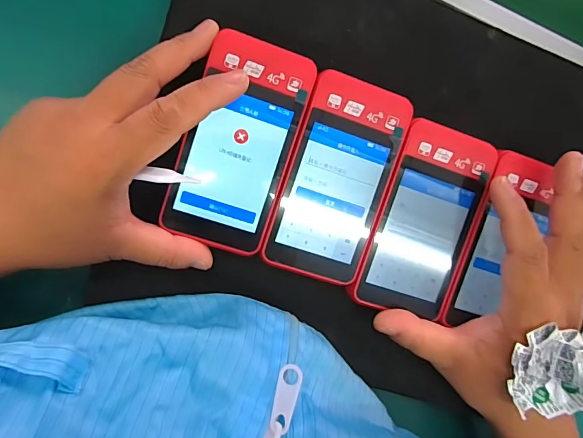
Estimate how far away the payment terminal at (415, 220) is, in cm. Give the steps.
Edges: (458, 131), (395, 308)
Physical span ≈ 11.6 cm
Span in the image = √((458 - 395)² + (308 - 131)²) = 188 px
Focal length ≈ 420 px
Distance from the camera = focal length · physical span / span in the image = 420 · 11.6 / 188 = 25.9 cm
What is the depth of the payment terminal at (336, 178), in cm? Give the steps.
Edges: (369, 83), (303, 275)
Physical span ≈ 12.2 cm
Span in the image = √((369 - 303)² + (275 - 83)²) = 203 px
Distance from the camera = focal length · physical span / span in the image = 420 · 12.2 / 203 = 25.2 cm
